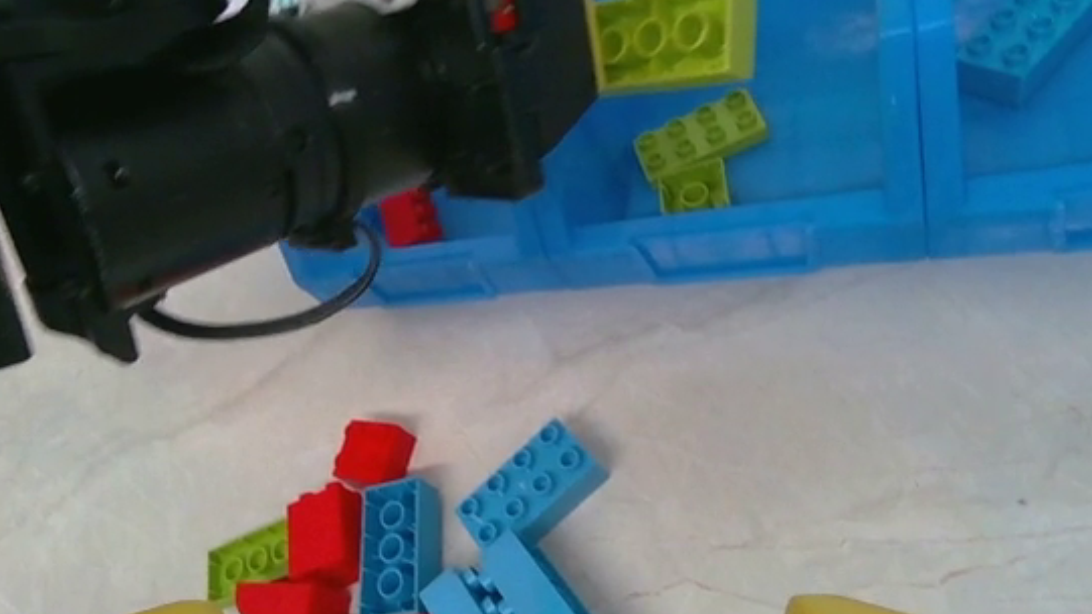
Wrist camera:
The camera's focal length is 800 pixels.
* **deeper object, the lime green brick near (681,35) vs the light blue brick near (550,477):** light blue brick
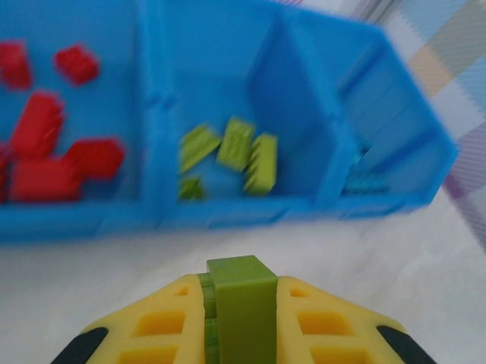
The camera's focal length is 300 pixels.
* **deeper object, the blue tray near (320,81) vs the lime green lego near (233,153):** lime green lego
